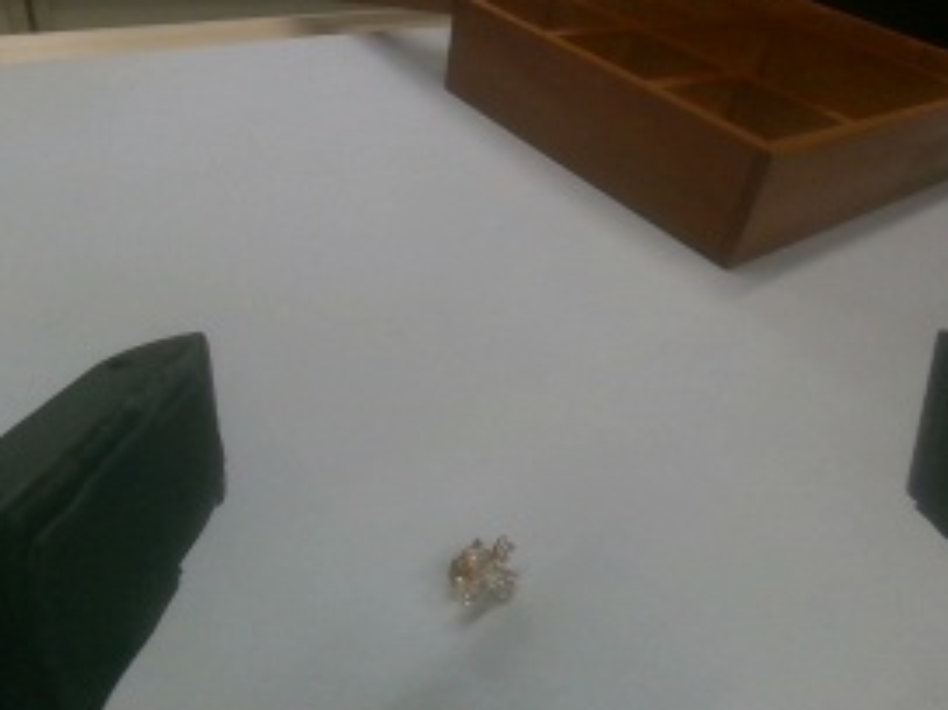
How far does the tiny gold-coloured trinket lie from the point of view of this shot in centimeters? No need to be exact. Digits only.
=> 17
